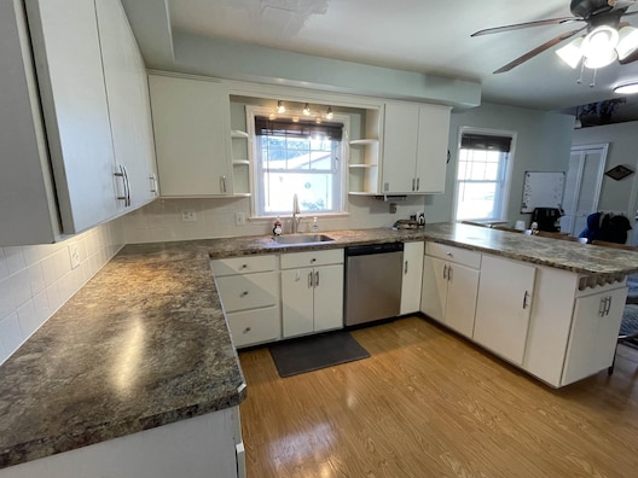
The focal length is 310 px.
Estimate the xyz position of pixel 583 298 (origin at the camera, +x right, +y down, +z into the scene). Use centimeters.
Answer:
(171, 39, 192)

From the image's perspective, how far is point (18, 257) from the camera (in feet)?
3.56

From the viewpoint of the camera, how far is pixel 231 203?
293 cm

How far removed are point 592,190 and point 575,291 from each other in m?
5.98

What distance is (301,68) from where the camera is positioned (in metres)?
2.58

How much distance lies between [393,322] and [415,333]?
0.92 ft

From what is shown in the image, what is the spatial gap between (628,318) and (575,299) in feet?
7.31

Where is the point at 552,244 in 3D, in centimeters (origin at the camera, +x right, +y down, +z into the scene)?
(193, 5, 247)

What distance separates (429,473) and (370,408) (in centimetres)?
52

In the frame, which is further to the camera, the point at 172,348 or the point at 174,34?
the point at 174,34

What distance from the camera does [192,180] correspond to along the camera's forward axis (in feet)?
8.31

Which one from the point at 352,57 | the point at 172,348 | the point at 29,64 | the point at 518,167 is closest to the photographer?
the point at 29,64

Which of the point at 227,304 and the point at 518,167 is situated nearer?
the point at 227,304

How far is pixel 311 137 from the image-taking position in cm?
314

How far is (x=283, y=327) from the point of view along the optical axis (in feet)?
8.86

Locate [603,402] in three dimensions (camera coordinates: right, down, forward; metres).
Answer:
(1.94, 1.12, 1.99)

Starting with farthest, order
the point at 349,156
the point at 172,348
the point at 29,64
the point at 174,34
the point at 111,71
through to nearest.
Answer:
1. the point at 349,156
2. the point at 174,34
3. the point at 111,71
4. the point at 172,348
5. the point at 29,64

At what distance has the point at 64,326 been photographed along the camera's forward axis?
1176 mm

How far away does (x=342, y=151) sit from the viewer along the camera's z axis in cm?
330

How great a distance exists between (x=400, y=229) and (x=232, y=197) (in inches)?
71.1

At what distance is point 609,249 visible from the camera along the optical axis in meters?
2.33

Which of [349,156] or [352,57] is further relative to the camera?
[349,156]

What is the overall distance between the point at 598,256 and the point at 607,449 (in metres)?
1.20
